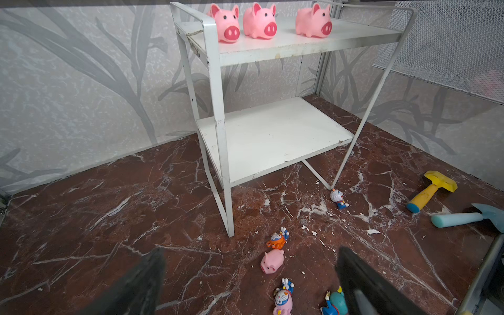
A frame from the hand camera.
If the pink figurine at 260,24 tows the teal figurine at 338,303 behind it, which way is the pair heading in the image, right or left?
left

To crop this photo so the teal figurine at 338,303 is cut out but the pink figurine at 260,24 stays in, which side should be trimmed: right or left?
right

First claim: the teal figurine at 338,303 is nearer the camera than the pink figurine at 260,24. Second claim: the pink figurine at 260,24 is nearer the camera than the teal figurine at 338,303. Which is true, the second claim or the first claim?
the second claim

